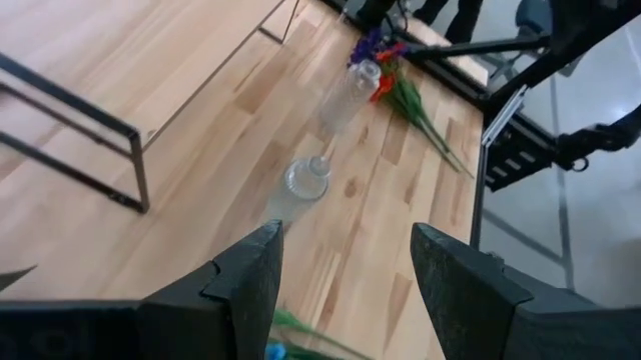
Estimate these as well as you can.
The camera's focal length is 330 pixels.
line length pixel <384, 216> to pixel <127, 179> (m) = 0.378
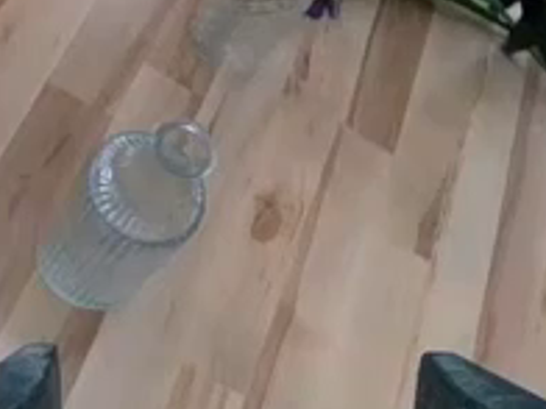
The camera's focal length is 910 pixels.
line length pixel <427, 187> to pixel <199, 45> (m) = 0.179
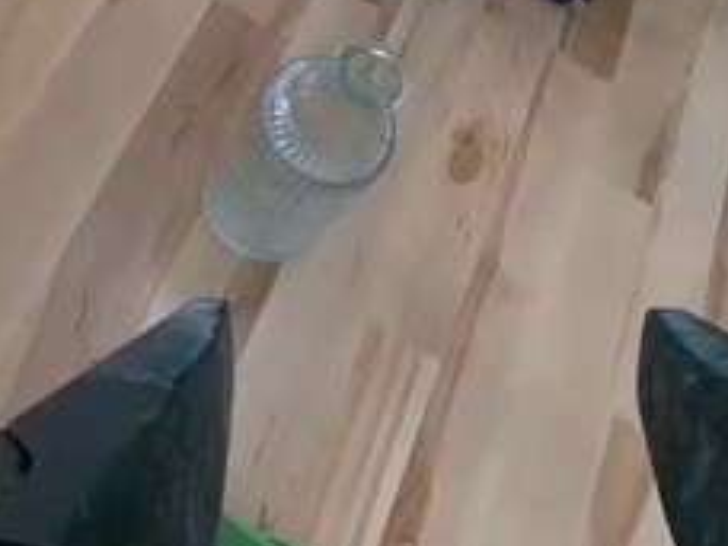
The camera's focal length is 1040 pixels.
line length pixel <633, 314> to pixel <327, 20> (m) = 0.222
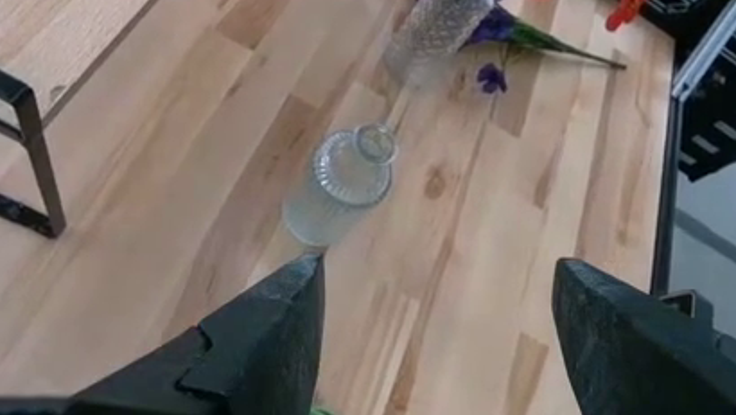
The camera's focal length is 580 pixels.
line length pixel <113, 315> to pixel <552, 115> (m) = 0.460
